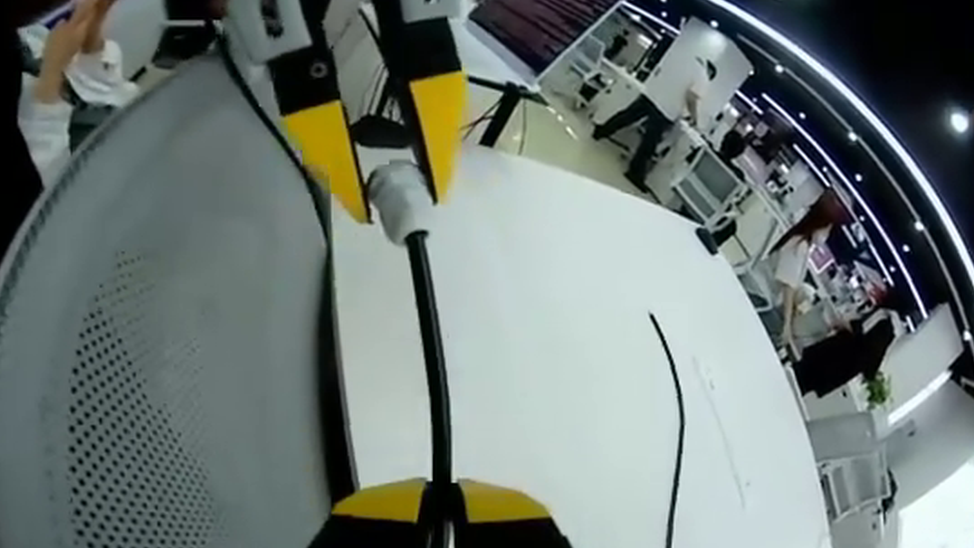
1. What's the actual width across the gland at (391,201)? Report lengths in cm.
1.8 centimetres
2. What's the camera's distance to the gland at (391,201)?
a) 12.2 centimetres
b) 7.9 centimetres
a
